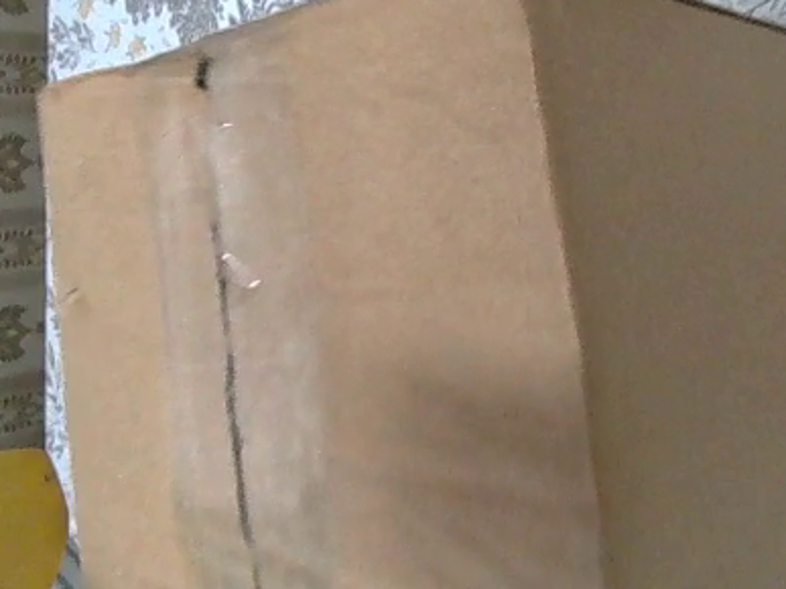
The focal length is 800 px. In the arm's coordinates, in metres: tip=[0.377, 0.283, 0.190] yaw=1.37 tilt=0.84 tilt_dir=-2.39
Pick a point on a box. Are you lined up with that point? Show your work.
Box: at (464, 346)
Spot straight below the gripper: (505, 463)
Gap right in the image ≈ -0.006 m
Gap up in the image ≈ 0.014 m
Image right, in the arm's axes = (cos(yaw), sin(yaw)) = (cos(1.37), sin(1.37)) = (0.199, 0.980)
Image up, in the arm's axes = (-sin(yaw), cos(yaw)) = (-0.980, 0.199)
Move = gap right × image right + gap up × image up = -0.006 × (0.199, 0.980) + 0.014 × (-0.980, 0.199) = (-0.015, -0.003) m
Goal = tip + move = (0.377, 0.283) + (-0.015, -0.003) = (0.362, 0.280) m
Length of the move = √((-0.015)² + (-0.003)²) = 0.015 m
Lined up (within 0.02 m)? 0.015 < 0.02, so yes
